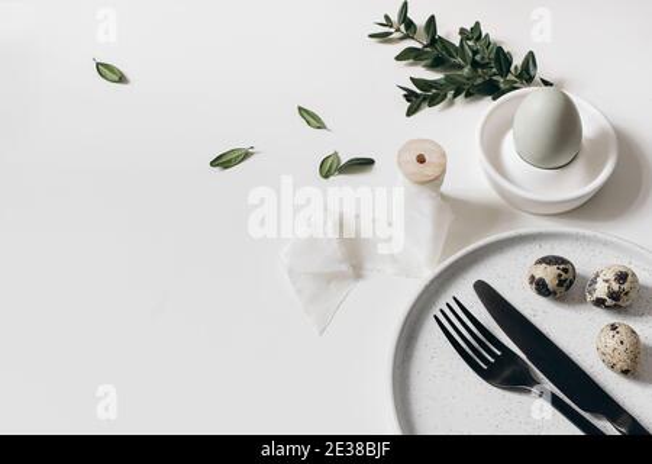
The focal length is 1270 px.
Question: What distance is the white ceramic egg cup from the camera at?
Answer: 92.1 centimeters

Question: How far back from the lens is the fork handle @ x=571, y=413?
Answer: 84.0 centimeters

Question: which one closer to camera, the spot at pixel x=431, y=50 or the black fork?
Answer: the black fork

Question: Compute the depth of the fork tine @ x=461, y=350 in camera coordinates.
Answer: 87.1 centimeters

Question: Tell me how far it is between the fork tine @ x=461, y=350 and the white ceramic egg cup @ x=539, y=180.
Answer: 14.3 centimeters

